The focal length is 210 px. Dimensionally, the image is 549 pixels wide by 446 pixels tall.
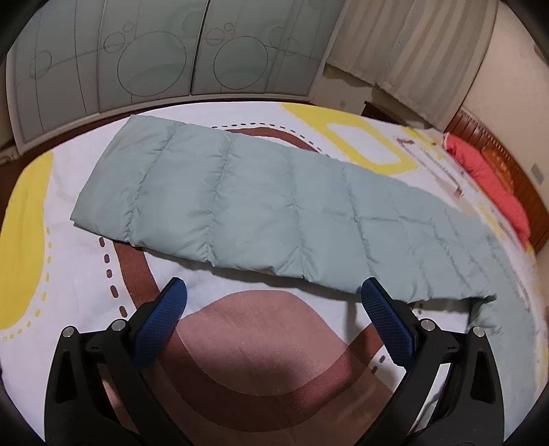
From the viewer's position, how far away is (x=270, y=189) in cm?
14.6

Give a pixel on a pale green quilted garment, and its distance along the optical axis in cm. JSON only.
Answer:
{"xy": [261, 206], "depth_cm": 13.4}

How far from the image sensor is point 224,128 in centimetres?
20.9

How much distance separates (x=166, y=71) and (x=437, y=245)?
1.74m

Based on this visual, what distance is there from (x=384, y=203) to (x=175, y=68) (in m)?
1.67

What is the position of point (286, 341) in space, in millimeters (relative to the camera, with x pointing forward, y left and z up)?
(97, -6, -61)

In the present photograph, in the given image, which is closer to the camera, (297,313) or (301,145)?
(297,313)

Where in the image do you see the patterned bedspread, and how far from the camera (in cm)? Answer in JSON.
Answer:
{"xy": [240, 343], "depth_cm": 9.0}

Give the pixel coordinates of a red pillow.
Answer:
(491,178)

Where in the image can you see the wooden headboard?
(508, 161)

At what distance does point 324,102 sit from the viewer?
2.01 meters

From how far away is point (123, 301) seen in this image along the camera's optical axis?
8.5 centimetres

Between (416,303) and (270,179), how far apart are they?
0.15 metres

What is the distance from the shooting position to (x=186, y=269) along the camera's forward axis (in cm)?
10.8

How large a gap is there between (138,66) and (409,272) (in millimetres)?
1714

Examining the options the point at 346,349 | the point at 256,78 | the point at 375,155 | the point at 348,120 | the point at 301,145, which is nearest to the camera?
the point at 346,349

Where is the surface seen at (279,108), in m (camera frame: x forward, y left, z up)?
(0.288, -0.006, 0.173)

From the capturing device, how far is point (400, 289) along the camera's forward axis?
0.405ft

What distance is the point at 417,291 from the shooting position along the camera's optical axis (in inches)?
4.84

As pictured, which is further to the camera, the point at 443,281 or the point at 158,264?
the point at 443,281

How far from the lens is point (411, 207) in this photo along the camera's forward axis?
191mm
